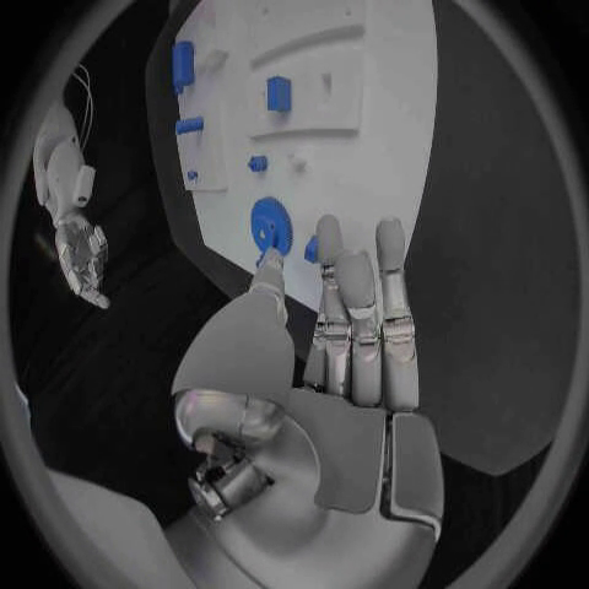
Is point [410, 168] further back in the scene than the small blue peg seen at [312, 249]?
No
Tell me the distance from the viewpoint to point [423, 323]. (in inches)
5.4 in
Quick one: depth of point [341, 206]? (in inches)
5.3 in
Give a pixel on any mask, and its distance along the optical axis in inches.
I can't find the mask in this picture.
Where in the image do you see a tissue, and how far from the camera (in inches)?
No tissue in view, so I can't say.
